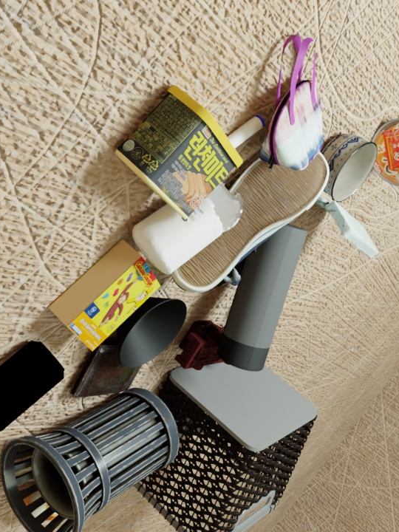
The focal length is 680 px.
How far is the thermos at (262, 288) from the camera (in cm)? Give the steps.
Edge pixels: (288, 224), (241, 368)
Actual size across the view ≈ 24.7 cm
Apparent size = √((288 - 241)² + (368 - 224)²) = 151 px
Distance = focal length · actual size / apparent size = 680 · 24.7 / 151 = 111.2 cm
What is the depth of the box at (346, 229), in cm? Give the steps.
Edge pixels: (320, 197), (376, 255)
Actual size across the view ≈ 14.0 cm
Apparent size = √((376 - 320)² + (255 - 197)²) = 81 px
Distance = focal length · actual size / apparent size = 680 · 14.0 / 81 = 117.5 cm
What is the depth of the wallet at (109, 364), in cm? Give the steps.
Edge pixels: (113, 339), (79, 397)
Actual size across the view ≈ 10.2 cm
Apparent size = √((113 - 79)² + (397 - 339)²) = 67 px
Distance = focal length · actual size / apparent size = 680 · 10.2 / 67 = 103.5 cm
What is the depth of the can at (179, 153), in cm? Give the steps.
Edge pixels: (149, 113), (222, 183)
Actual size across the view ≈ 11.8 cm
Apparent size = √((222 - 149)² + (183 - 113)²) = 101 px
Distance = focal length · actual size / apparent size = 680 · 11.8 / 101 = 79.4 cm
